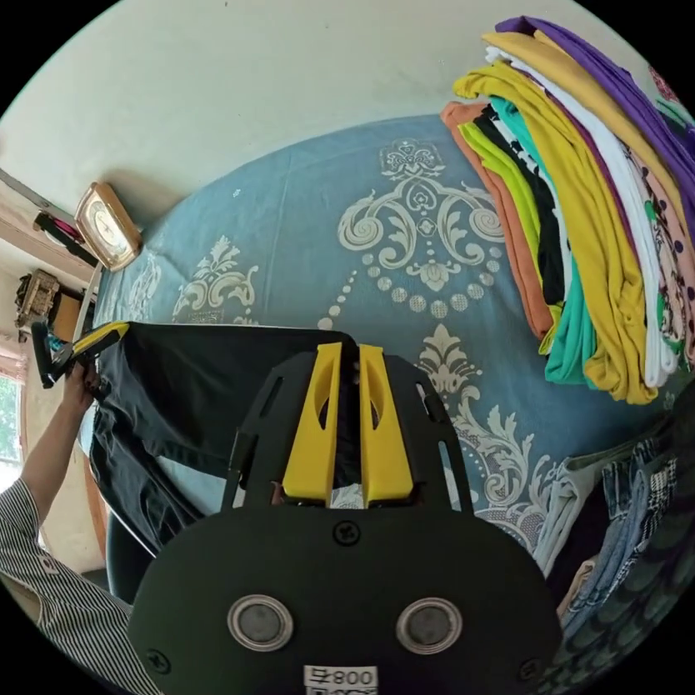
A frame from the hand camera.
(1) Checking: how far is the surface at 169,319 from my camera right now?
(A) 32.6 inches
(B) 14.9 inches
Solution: B
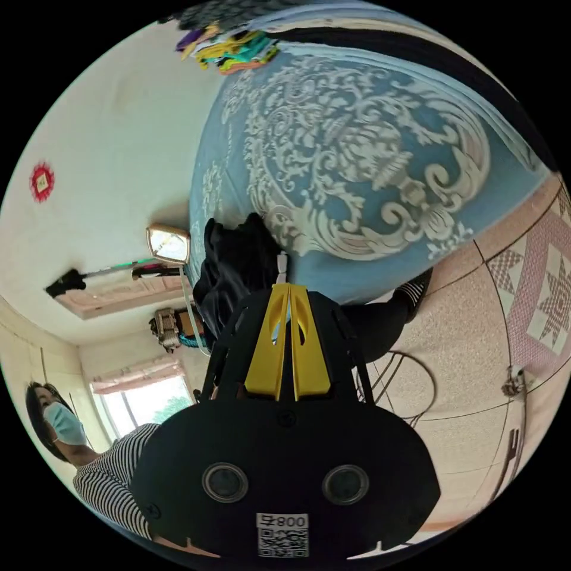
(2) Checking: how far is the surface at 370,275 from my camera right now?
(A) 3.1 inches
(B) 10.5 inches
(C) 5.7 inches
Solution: C
